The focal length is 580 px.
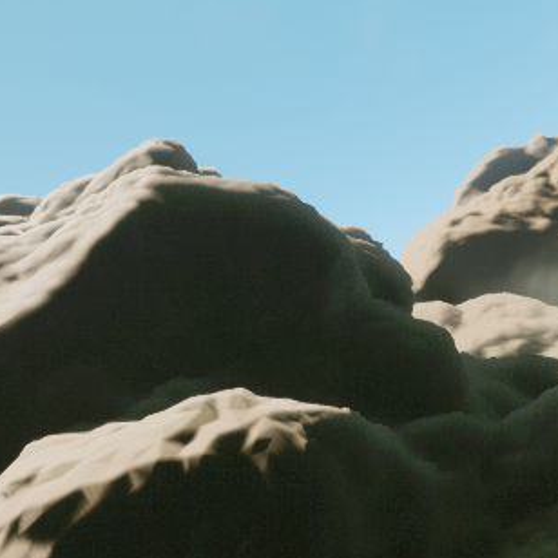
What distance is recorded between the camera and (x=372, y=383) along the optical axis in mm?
26143

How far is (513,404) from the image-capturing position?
100ft

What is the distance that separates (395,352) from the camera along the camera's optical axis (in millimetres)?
26800

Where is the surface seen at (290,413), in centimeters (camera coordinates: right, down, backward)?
(39, 346, -1500)

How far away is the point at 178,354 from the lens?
85.8 feet

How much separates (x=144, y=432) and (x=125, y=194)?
61.5 ft

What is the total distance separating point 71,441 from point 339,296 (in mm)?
20402

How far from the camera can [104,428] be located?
1733 centimetres

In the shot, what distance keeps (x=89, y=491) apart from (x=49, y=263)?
54.1 feet

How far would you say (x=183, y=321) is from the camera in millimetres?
27414

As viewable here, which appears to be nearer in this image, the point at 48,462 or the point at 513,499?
the point at 48,462

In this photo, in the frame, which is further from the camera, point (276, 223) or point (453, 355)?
point (276, 223)

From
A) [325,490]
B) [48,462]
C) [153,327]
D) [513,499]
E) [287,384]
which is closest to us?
[325,490]

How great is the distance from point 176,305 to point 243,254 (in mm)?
3855

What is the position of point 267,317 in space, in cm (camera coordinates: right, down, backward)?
(-37, 191, -2836)

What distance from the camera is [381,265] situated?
54.9 metres

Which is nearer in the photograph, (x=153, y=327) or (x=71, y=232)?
(x=153, y=327)

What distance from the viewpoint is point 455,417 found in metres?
21.2

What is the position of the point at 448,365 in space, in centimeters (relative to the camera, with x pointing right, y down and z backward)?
(825, 423, -2708)

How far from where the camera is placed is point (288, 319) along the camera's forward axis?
94.2 feet

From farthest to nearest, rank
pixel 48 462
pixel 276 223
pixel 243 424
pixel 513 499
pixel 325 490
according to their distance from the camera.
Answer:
pixel 276 223, pixel 513 499, pixel 48 462, pixel 243 424, pixel 325 490

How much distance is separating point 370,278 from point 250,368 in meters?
29.6

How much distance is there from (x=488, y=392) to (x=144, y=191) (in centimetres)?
2123
